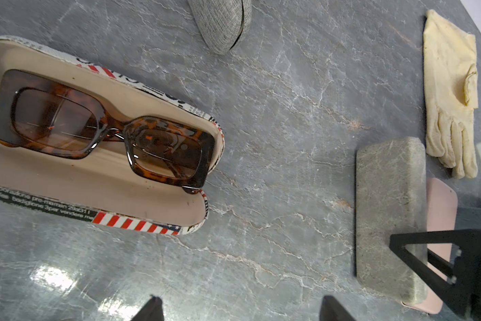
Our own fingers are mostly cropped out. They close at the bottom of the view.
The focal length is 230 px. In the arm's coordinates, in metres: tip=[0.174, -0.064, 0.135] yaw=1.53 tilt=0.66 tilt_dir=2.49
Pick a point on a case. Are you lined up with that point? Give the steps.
Case: at (94, 189)
Spot straight below the gripper: (179, 246)
Error right in the image ≈ -0.065 m
Error up in the image ≈ 0.047 m
Image right, in the arm's axes = (cos(yaw), sin(yaw)) = (cos(1.53), sin(1.53)) = (0.041, 0.999)
Image up, in the arm's axes = (-sin(yaw), cos(yaw)) = (-0.999, 0.041)
Move = error right · image right + error up · image up = -0.065 · (0.041, 0.999) + 0.047 · (-0.999, 0.041) = (-0.050, -0.063) m
New position = tip + move = (0.174, -0.064) + (-0.050, -0.063) = (0.124, -0.127) m
Distance to move = √((-0.050)² + (-0.063)²) = 0.080 m
Lined up (within 0.02 m)? 0.080 ≥ 0.02, so no
